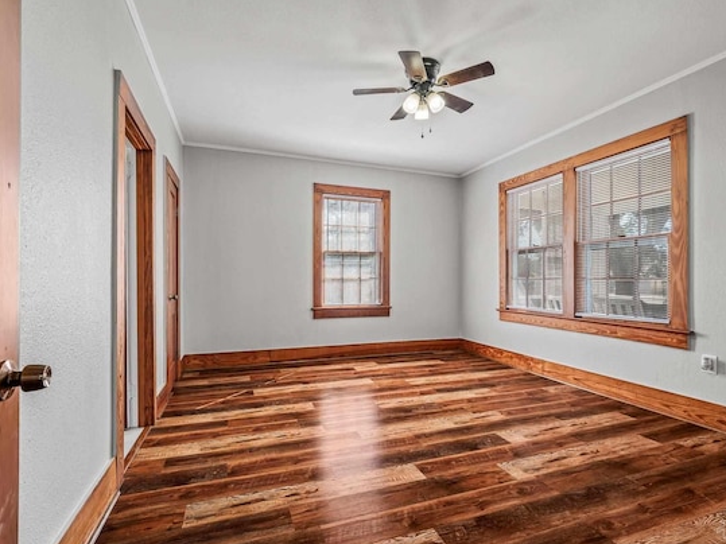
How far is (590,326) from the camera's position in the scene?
12.3 feet

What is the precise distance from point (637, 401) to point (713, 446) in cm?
79

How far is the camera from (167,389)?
11.1 ft

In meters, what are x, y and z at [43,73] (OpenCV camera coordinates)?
(-1.02, -0.64, 1.25)

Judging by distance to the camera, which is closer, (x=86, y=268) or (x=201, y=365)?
(x=86, y=268)

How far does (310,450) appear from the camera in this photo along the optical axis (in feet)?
7.96

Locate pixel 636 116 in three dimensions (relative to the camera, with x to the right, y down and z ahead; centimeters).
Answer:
(235, -134, 338)

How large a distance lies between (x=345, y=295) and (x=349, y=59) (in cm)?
308

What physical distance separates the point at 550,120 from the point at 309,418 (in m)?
3.60

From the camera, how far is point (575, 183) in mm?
3967

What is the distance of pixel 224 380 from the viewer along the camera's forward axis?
403 centimetres

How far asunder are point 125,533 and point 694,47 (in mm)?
4333

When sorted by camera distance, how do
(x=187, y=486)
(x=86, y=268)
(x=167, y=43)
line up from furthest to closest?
(x=167, y=43) > (x=187, y=486) > (x=86, y=268)

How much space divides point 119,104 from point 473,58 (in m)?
2.29

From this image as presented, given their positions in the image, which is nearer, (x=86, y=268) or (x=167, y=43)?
(x=86, y=268)

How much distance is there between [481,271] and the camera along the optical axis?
5.39m

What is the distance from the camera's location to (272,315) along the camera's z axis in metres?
4.86

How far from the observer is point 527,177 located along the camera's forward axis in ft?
15.0

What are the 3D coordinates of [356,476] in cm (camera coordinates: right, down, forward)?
(-4, 112, 212)

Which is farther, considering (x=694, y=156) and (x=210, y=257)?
(x=210, y=257)

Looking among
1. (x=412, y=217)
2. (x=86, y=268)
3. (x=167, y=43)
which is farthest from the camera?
(x=412, y=217)

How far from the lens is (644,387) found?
3.27 meters

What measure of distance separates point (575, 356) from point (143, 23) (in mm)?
4480
